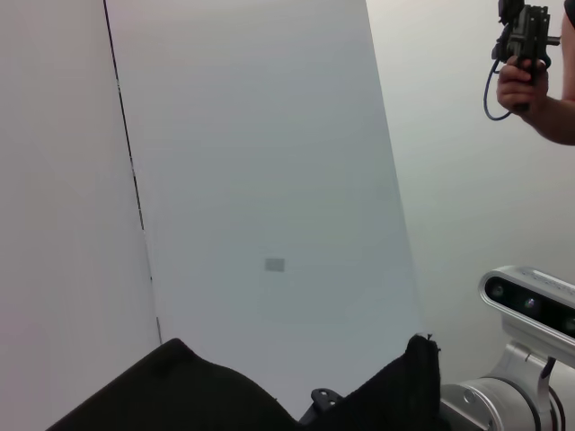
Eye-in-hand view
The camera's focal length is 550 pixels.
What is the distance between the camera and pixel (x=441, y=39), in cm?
116.4
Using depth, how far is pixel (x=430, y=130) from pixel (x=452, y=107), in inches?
2.5
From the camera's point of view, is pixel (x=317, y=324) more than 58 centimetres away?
yes
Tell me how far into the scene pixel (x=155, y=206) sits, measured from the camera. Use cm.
90.3
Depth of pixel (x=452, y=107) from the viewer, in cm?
118.2
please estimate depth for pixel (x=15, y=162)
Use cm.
62.2
